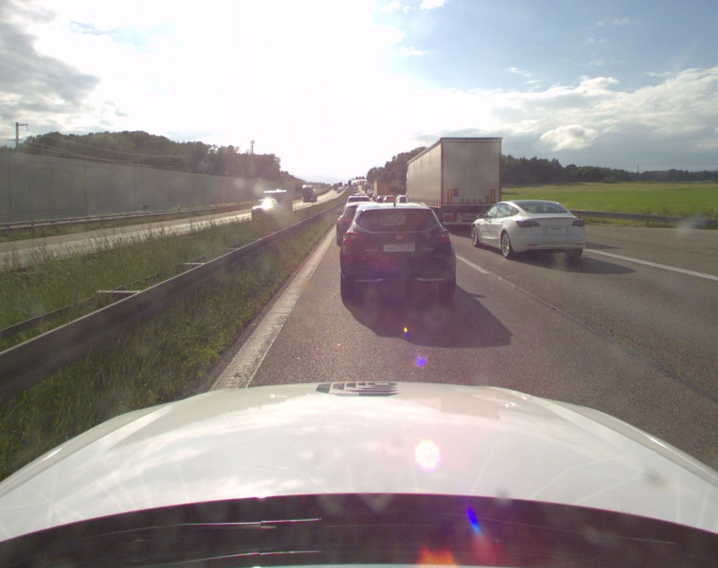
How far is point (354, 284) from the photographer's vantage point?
7416 mm

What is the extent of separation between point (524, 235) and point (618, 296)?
4199 mm

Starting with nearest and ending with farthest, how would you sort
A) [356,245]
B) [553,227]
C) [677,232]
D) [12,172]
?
1. [356,245]
2. [553,227]
3. [677,232]
4. [12,172]

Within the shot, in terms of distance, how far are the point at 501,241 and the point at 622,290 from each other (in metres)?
4.82

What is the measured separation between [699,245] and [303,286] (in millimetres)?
12392

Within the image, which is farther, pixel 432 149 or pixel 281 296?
pixel 432 149

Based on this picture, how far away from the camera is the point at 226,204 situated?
77.0 meters

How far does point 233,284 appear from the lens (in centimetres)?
701

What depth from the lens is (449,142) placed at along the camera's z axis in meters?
20.2

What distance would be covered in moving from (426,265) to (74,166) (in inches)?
1745

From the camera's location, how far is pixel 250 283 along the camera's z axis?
735cm

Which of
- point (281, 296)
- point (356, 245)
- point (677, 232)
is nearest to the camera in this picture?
point (356, 245)

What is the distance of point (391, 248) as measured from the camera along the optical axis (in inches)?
283

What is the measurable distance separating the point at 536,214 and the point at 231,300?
812cm

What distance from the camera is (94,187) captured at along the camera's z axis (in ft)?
148

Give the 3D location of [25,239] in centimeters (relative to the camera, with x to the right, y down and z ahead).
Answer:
(-1834, -243, 2668)

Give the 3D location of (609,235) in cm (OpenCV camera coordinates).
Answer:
(926, -180, 1832)

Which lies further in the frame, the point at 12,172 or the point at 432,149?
the point at 12,172

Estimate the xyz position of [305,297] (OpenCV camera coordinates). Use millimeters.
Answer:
(-838, 182, 7838)

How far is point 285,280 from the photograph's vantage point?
9.59 metres

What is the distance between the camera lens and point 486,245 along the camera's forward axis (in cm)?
1540

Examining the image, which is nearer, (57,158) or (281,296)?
(281,296)

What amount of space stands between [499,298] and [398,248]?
1.73 m
